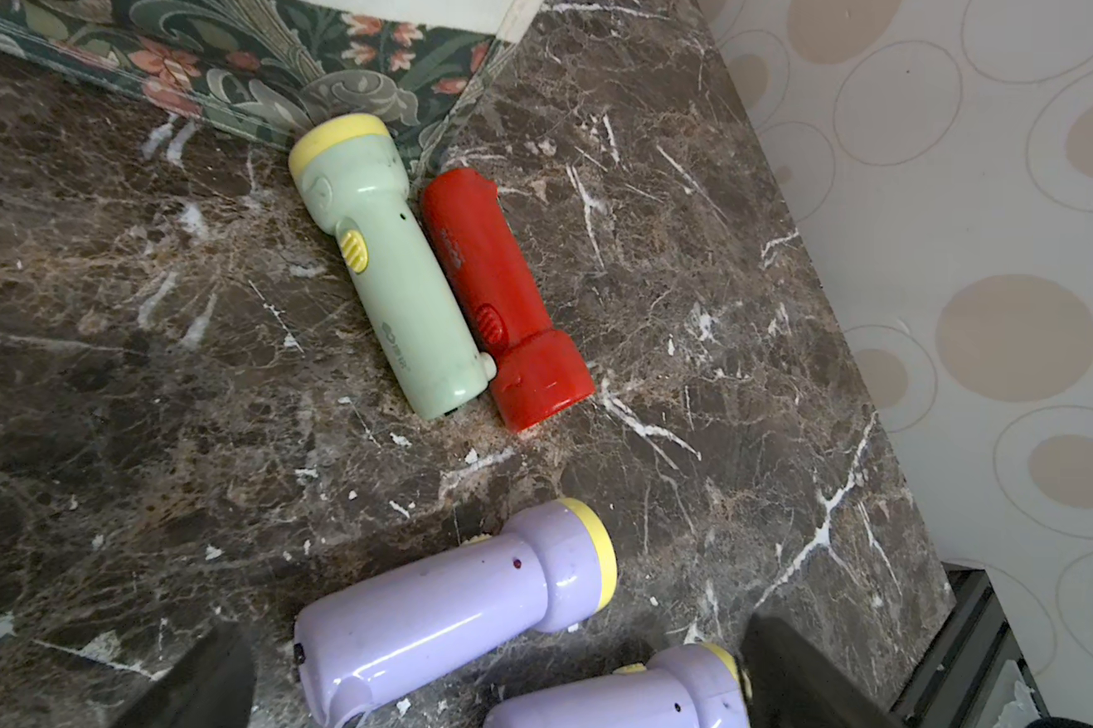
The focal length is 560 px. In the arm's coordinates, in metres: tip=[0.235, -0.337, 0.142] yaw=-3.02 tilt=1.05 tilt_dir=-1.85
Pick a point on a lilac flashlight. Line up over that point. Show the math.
Lilac flashlight: at (383, 636)
Spot straight below the gripper: (307, 644)
Offset right in the picture ≈ 0.022 m
Offset up in the picture ≈ 0.002 m
Picture right, in the arm's axes = (cos(yaw), sin(yaw)) = (cos(-3.02), sin(-3.02)) = (-0.993, -0.121)
Picture up, in the arm's axes = (-sin(yaw), cos(yaw)) = (0.121, -0.993)
Move = offset right × picture right + offset up × picture up = 0.022 × (-0.993, -0.121) + 0.002 × (0.121, -0.993) = (-0.022, -0.005) m
Goal = tip + move = (0.235, -0.337) + (-0.022, -0.005) = (0.213, -0.342) m
Distance to move = √((-0.022)² + (-0.005)²) = 0.023 m
Lined up already (within 0.02 m)? 0.023 ≥ 0.02, so no
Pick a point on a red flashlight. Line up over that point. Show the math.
Red flashlight: at (543, 376)
Spot straight below the gripper: (307, 644)
Offset right in the picture ≈ 0.085 m
Offset up in the picture ≈ 0.097 m
Picture right, in the arm's axes = (cos(yaw), sin(yaw)) = (cos(-3.02), sin(-3.02)) = (-0.993, -0.121)
Picture up, in the arm's axes = (-sin(yaw), cos(yaw)) = (0.121, -0.993)
Move = offset right × picture right + offset up × picture up = 0.085 × (-0.993, -0.121) + 0.097 × (0.121, -0.993) = (-0.073, -0.107) m
Goal = tip + move = (0.235, -0.337) + (-0.073, -0.107) = (0.162, -0.444) m
Distance to move = √((-0.073)² + (-0.107)²) = 0.130 m
Lined up already (within 0.02 m)? 0.130 ≥ 0.02, so no
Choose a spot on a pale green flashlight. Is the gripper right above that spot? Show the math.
Pale green flashlight: at (350, 177)
Spot straight below the gripper: (307, 644)
Offset right in the picture ≈ -0.010 m (measured parallel to the ground, though from here the point appears right of the landing spot)
Offset up in the picture ≈ 0.157 m
Picture right, in the arm's axes = (cos(yaw), sin(yaw)) = (cos(-3.02), sin(-3.02)) = (-0.993, -0.121)
Picture up, in the arm's axes = (-sin(yaw), cos(yaw)) = (0.121, -0.993)
Move = offset right × picture right + offset up × picture up = -0.010 × (-0.993, -0.121) + 0.157 × (0.121, -0.993) = (0.029, -0.155) m
Goal = tip + move = (0.235, -0.337) + (0.029, -0.155) = (0.264, -0.492) m
Distance to move = √(0.029² + (-0.155)²) = 0.158 m
Lined up (within 0.02 m)? 0.158 ≥ 0.02, so no
